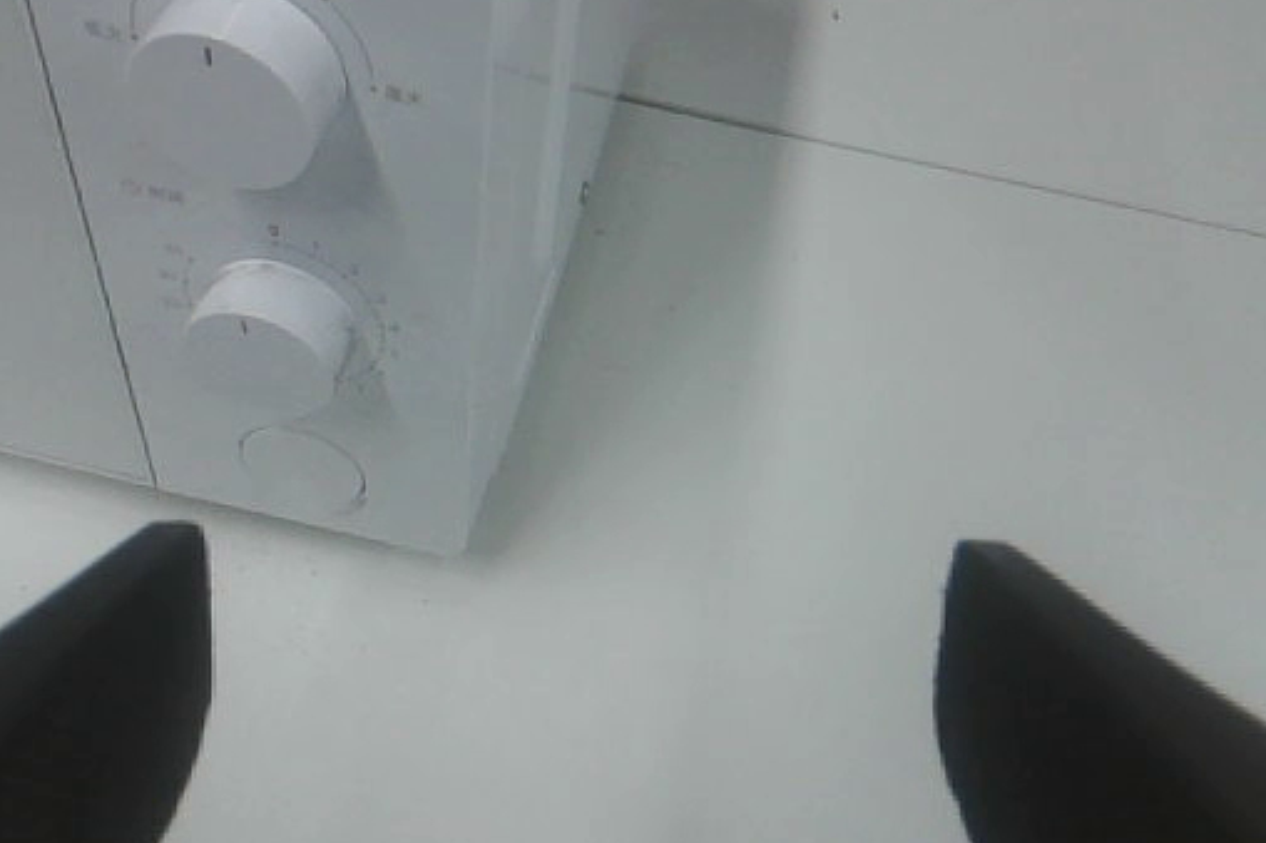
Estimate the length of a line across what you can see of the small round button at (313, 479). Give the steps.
Real size ≈ 3.4 cm
Edge pixels: (242, 458), (364, 494)
Apparent size = √((364 - 242)² + (494 - 458)²) = 127 px
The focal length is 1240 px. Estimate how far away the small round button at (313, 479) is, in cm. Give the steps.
Depth = focal length × real size / apparent size = 1240 × 3.4 / 127 = 33.2 cm
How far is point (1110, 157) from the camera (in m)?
0.506
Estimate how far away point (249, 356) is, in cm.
27.6
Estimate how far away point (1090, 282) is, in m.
0.459
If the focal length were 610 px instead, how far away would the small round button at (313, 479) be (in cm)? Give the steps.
Depth = focal length × real size / apparent size = 610 × 3.4 / 127 = 16.3 cm
